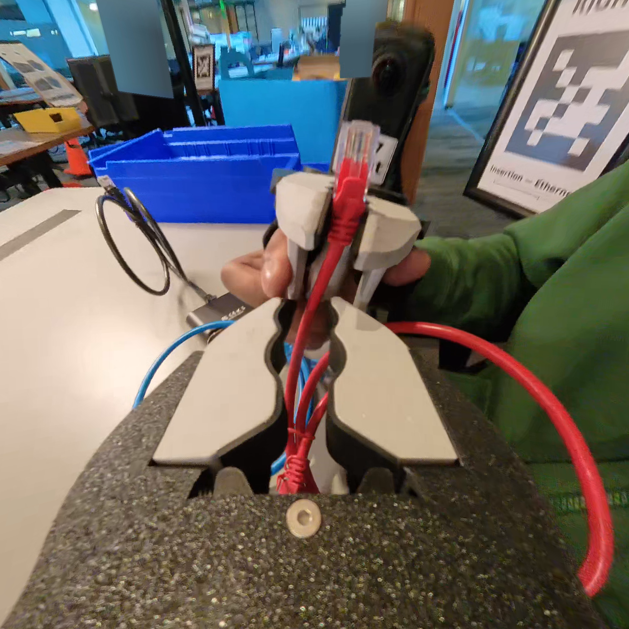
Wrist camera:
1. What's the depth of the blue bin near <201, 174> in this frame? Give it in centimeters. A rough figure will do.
The camera is 43 centimeters from the blue bin near <201, 174>.
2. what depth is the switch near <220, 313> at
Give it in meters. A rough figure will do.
About 0.29 meters from the camera.
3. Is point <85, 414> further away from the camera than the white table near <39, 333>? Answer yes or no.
no
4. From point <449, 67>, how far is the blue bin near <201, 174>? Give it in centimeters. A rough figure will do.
Looks like 660 centimeters.
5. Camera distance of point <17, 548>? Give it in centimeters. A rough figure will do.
Roughly 17 centimeters.
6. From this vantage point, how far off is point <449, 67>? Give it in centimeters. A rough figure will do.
510 centimeters or so.
